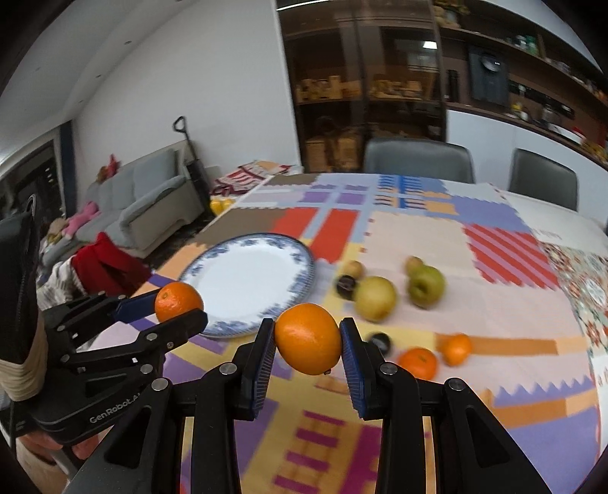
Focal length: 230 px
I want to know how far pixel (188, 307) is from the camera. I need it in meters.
Around 0.153 meters
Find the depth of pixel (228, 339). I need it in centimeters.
Around 25.7 centimeters
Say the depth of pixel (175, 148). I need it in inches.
Around 70.3 inches
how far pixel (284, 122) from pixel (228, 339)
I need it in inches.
Around 65.0 inches
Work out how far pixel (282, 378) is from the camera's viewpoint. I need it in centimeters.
Around 21.2 centimeters
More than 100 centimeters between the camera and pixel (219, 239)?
Nope
